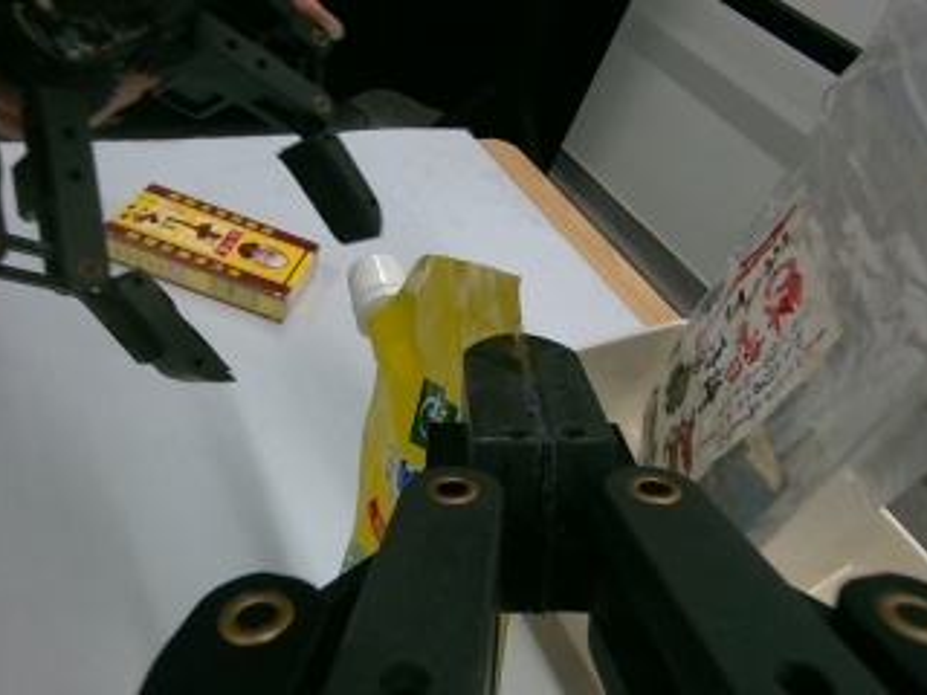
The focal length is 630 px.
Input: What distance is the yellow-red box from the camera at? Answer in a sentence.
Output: Seen from the camera, the yellow-red box lies at a depth of 15.3 inches.
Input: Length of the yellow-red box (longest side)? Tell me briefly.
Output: Along its longest axis, the yellow-red box measures 4.9 inches.
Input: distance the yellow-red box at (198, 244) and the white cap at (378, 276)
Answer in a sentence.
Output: The distance separating the yellow-red box at (198, 244) and the white cap at (378, 276) is roughly 9.1 inches.
